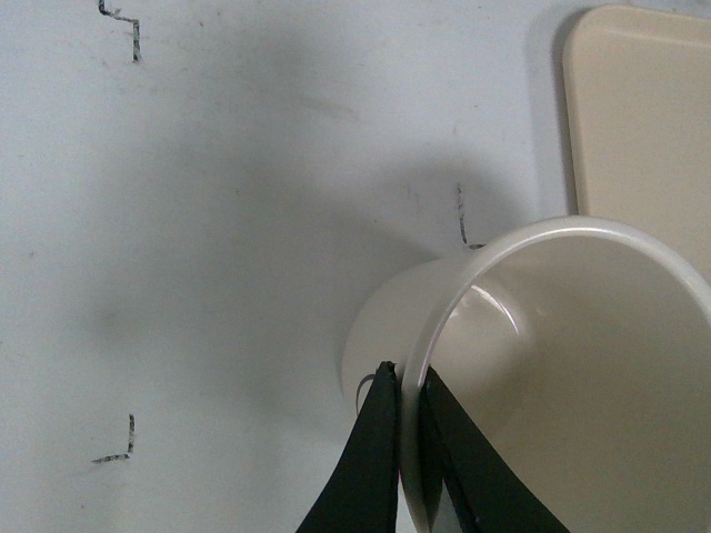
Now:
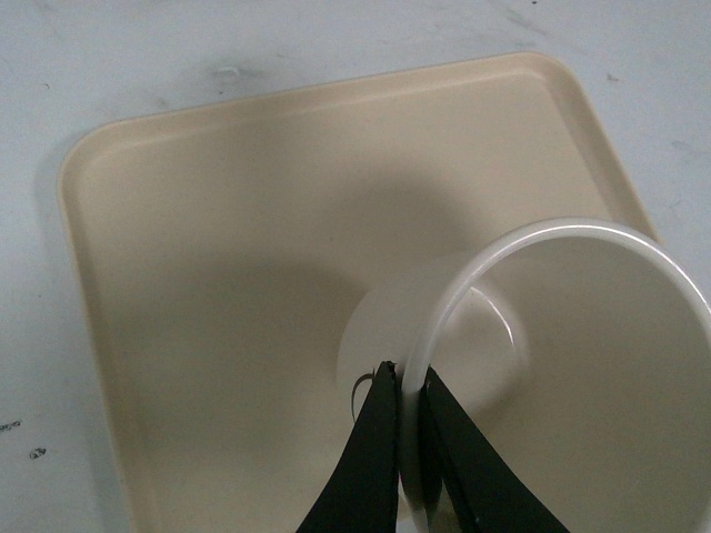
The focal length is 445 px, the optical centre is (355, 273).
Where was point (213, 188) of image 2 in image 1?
[652, 90]
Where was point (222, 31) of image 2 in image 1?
out of view
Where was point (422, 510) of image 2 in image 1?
on the gripper
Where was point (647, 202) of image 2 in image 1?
out of view
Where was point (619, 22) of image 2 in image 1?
out of view
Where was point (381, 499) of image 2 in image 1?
on the gripper
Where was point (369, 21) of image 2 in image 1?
out of view
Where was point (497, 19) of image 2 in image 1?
out of view
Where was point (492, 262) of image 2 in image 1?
moved
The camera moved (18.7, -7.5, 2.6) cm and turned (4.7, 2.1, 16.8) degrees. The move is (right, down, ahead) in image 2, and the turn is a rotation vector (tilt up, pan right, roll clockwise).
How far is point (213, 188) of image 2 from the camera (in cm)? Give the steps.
Match in image 1: (652, 90)
Lens distortion: small
Corrected for the turn = (652, 90) rotated by (-4.7, -2.1, -16.8) degrees = (563, 64)
Disparity in x = 563 − 213 = 350 px
Pixels from centre = 563 − 355 = 208 px
Depth = (focal length × move right − pixels from centre × move ahead) / disparity = (445 × 18.7 − 208 × 2.6) / 350 = (8321.5 − 540.8) / 350 = 7780.7 / 350 = 22.2 cm
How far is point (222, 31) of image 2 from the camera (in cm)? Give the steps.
Match in image 1: out of view, so can't triangulate
Depth ≈ 24.8 cm
